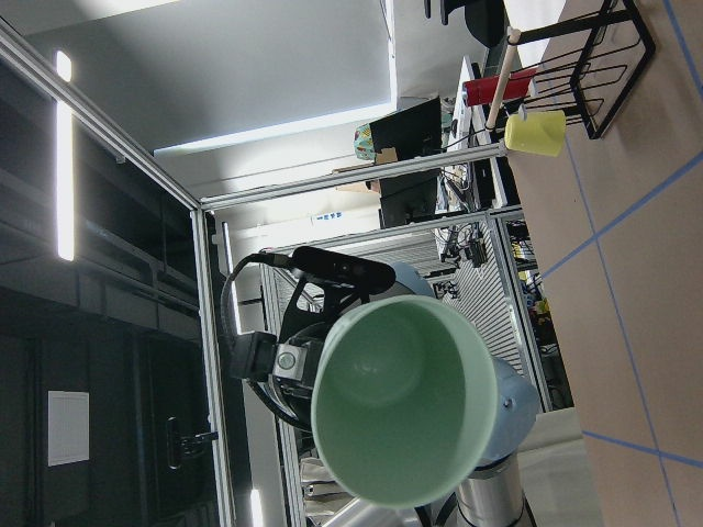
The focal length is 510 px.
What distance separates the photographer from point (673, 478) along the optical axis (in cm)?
85.0

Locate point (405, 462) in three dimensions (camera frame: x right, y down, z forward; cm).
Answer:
(2.3, 8.4, 21.2)

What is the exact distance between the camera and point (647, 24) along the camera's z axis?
68.2 cm

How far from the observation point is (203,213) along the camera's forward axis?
151.6 centimetres

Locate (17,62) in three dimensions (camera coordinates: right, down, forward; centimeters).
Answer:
(-60.5, -36.1, 91.1)

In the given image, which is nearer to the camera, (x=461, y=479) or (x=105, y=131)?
(x=461, y=479)

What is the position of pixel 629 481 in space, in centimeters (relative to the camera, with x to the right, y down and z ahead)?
(57.3, 45.4, 104.0)

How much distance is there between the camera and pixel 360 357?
25.3 cm

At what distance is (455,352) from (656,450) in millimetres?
890

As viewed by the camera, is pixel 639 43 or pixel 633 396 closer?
pixel 639 43

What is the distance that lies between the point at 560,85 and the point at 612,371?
1.883 ft

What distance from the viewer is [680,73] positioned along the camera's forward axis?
63.6cm

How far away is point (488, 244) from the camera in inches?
80.35

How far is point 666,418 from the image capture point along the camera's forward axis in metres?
0.845

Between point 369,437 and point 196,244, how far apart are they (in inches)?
52.49

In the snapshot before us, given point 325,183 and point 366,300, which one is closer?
point 366,300

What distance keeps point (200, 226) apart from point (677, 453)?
4.103 ft

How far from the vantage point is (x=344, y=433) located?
22.3cm

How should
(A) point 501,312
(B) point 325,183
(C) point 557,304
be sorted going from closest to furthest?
(C) point 557,304 → (B) point 325,183 → (A) point 501,312

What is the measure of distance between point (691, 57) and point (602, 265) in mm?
448

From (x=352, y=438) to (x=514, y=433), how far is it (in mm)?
246

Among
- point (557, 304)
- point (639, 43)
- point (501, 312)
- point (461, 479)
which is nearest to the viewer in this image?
point (461, 479)

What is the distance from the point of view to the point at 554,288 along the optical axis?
128.2 centimetres
